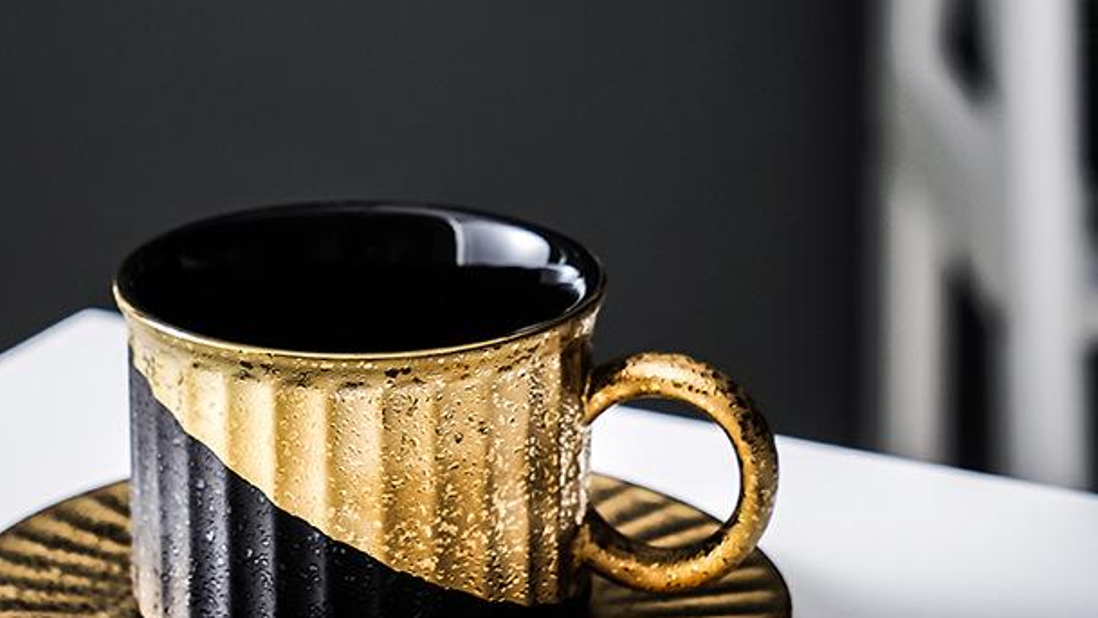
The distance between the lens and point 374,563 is 20.1 in.
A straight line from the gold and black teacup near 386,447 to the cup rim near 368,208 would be 3.2 in long.
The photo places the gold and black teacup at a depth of 19.8 in.
